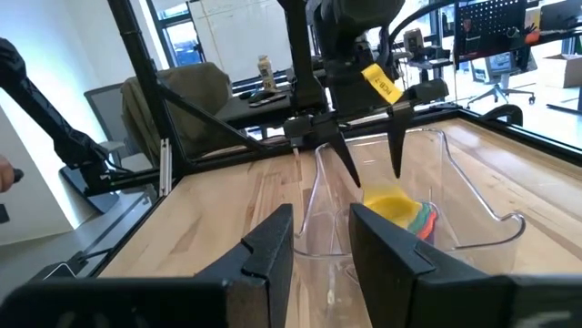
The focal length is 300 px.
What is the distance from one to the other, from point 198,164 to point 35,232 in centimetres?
315.3

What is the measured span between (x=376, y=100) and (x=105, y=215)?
3448 mm

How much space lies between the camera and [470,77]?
3.025m

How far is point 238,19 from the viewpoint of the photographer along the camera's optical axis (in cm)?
306.5

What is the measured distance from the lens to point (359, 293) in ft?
0.994

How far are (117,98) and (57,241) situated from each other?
166.2 cm

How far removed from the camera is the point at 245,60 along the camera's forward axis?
322.1 centimetres

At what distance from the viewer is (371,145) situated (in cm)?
68.5

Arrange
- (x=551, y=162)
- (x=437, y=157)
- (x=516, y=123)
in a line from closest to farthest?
(x=551, y=162) < (x=437, y=157) < (x=516, y=123)

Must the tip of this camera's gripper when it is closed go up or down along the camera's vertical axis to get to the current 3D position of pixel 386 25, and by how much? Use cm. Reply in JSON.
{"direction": "up", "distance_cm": 14.3}

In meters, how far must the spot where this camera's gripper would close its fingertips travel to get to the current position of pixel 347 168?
0.248

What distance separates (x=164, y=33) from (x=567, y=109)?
4344 millimetres

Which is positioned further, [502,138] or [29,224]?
[29,224]

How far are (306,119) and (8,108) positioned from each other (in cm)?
327.6

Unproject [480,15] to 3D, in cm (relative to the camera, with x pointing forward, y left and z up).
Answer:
(201.0, -126.7, 102.7)

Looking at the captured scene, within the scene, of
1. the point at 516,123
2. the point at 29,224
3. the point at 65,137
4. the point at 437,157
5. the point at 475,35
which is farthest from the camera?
the point at 29,224

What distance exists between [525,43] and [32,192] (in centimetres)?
426.9

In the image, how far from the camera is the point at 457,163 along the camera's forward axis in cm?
51.5

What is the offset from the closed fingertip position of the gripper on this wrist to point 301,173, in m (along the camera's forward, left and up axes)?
(0.518, 0.001, 0.001)

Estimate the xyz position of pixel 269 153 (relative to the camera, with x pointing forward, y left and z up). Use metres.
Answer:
(0.771, 0.071, 0.030)

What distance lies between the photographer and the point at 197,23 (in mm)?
3090

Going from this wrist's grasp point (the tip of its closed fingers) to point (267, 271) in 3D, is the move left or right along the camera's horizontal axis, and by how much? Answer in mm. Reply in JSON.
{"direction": "left", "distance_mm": 16}

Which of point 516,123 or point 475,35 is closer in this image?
point 516,123

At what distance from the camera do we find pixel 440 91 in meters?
0.304

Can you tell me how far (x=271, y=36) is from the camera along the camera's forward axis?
3122 millimetres

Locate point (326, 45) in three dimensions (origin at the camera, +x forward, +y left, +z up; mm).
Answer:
(329, -33, 134)
